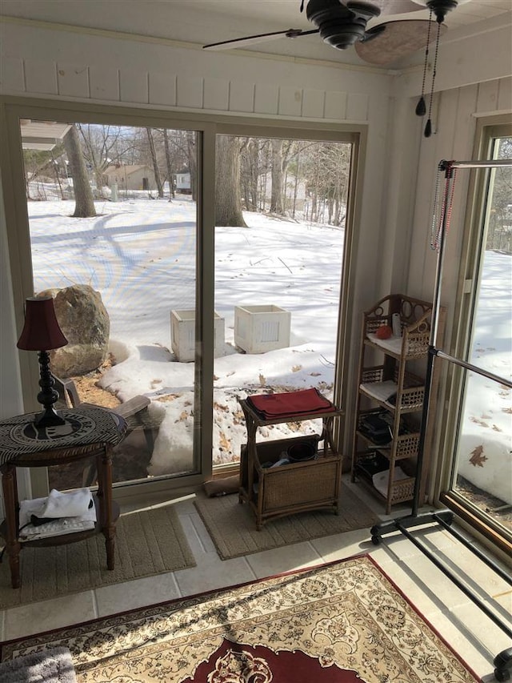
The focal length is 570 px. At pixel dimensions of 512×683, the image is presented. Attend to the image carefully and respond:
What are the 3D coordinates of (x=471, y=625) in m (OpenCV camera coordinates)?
(0.98, 1.29, 2.60)

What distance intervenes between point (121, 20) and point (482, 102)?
72.3 inches

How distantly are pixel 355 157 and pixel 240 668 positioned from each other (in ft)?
9.16

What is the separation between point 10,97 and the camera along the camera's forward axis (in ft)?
8.71

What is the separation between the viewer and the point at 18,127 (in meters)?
2.73

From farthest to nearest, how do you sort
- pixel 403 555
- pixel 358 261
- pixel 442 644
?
pixel 358 261
pixel 403 555
pixel 442 644

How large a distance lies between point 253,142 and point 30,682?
2.79 m

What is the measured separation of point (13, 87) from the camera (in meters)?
2.63

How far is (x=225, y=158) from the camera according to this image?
10.6 feet

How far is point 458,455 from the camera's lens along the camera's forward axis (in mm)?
3396

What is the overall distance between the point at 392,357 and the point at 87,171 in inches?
82.6

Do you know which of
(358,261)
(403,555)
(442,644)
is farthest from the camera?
(358,261)

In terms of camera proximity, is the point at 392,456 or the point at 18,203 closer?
the point at 18,203

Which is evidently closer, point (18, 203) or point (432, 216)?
point (18, 203)

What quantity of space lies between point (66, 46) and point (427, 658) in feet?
10.4

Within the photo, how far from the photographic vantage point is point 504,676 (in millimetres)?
2297

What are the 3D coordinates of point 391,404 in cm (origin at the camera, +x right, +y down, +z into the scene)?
(79, 37, 330)

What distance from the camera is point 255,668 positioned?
2.31 meters

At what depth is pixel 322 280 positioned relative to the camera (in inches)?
143

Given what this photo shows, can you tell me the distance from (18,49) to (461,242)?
2414 mm

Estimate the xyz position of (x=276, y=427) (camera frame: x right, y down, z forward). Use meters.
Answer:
(0.13, 0.56, 3.71)

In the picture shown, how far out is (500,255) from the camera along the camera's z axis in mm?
2963
